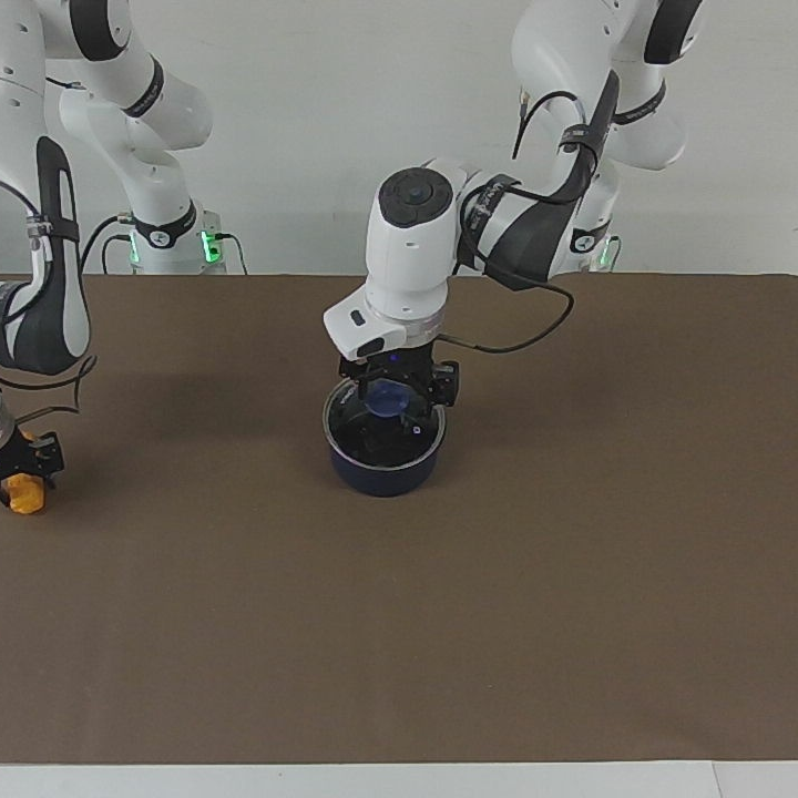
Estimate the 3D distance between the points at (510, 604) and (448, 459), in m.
0.229
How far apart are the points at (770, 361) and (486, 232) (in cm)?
73.8
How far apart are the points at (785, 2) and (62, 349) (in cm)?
166.7
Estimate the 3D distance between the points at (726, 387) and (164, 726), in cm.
96.5
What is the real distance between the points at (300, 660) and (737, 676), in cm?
53.8
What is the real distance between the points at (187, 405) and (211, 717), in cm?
46.3
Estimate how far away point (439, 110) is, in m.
1.675
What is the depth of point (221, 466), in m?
1.003
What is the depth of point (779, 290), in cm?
122.6
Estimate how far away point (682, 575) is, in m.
0.910
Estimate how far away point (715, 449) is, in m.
1.027
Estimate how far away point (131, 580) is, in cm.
90.0
